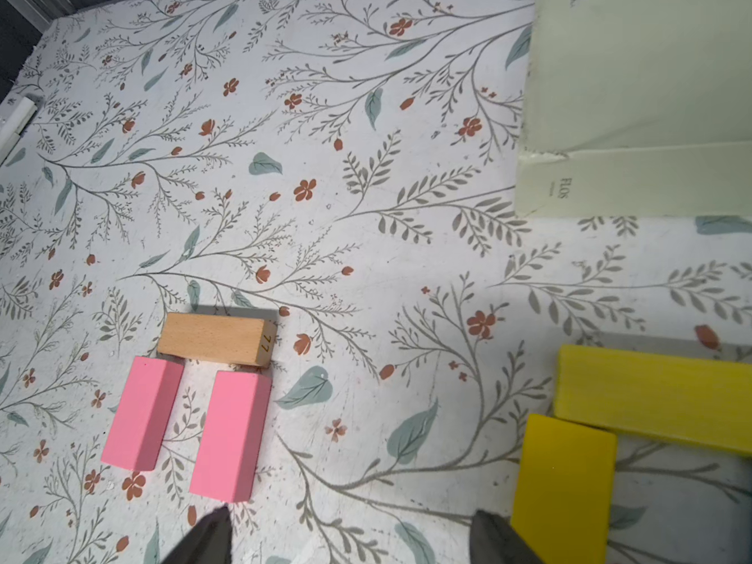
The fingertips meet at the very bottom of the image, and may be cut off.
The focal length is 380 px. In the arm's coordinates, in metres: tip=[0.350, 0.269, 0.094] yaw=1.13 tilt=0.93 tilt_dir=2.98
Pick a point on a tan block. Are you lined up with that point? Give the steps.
Tan block: at (231, 340)
Spot straight below the gripper: (420, 519)
Offset right in the image: about -0.101 m
Offset up in the image: about 0.085 m
Image right, in the arm's axes = (cos(yaw), sin(yaw)) = (cos(1.13), sin(1.13)) = (0.427, 0.904)
Image up, in the arm's axes = (-sin(yaw), cos(yaw)) = (-0.904, 0.427)
Move = offset right * image right + offset up * image up = -0.101 * (0.427, 0.904) + 0.085 * (-0.904, 0.427) = (-0.120, -0.055) m
Target = tip + move = (0.350, 0.269) + (-0.120, -0.055) = (0.230, 0.214) m
Length of the move = sqrt((-0.120)^2 + (-0.055)^2) = 0.132 m
Lined up (within 0.02 m)? 0.132 >= 0.02, so no
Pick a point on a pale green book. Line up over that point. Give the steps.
Pale green book: at (710, 101)
Spot straight below the gripper: (420, 519)
Offset right in the image: about 0.126 m
Offset up in the image: about 0.134 m
Image right, in the arm's axes = (cos(yaw), sin(yaw)) = (cos(1.13), sin(1.13)) = (0.427, 0.904)
Image up, in the arm's axes = (-sin(yaw), cos(yaw)) = (-0.904, 0.427)
Move = offset right * image right + offset up * image up = 0.126 * (0.427, 0.904) + 0.134 * (-0.904, 0.427) = (-0.067, 0.171) m
Target = tip + move = (0.350, 0.269) + (-0.067, 0.171) = (0.283, 0.440) m
Length of the move = sqrt((-0.067)^2 + 0.171^2) = 0.184 m
Lined up to begin with (within 0.02 m)? 0.184 >= 0.02, so no
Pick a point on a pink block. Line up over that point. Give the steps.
Pink block: at (223, 473)
Spot straight below the gripper: (420, 519)
Offset right in the image: about -0.097 m
Offset up in the image: about 0.018 m
Image right, in the arm's axes = (cos(yaw), sin(yaw)) = (cos(1.13), sin(1.13)) = (0.427, 0.904)
Image up, in the arm's axes = (-sin(yaw), cos(yaw)) = (-0.904, 0.427)
Move = offset right * image right + offset up * image up = -0.097 * (0.427, 0.904) + 0.018 * (-0.904, 0.427) = (-0.058, -0.080) m
Target = tip + move = (0.350, 0.269) + (-0.058, -0.080) = (0.292, 0.189) m
Length of the move = sqrt((-0.058)^2 + (-0.080)^2) = 0.099 m
Lined up to begin with (within 0.02 m)? 0.099 >= 0.02, so no
